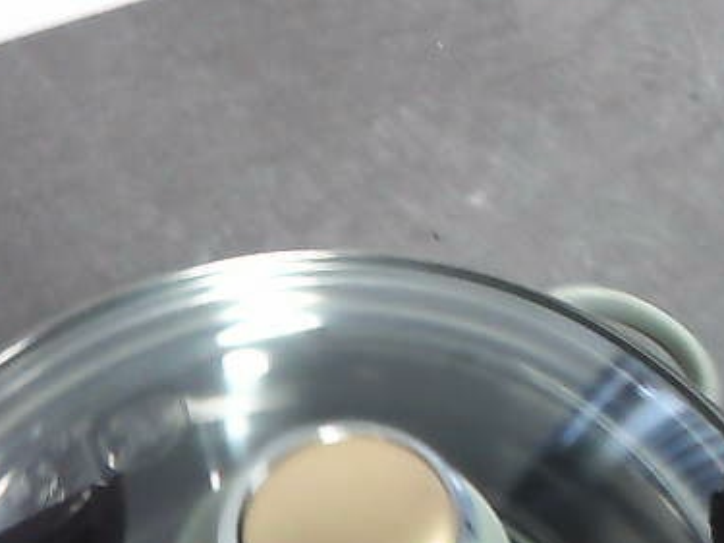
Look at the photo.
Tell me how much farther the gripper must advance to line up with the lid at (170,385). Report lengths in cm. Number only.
11.2
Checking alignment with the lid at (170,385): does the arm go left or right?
left
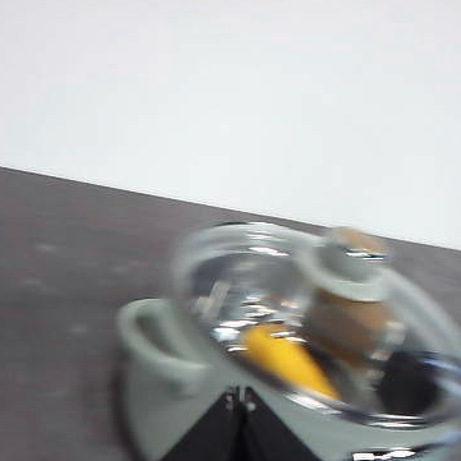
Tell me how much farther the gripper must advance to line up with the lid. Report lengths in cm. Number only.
29.9
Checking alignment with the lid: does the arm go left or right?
right
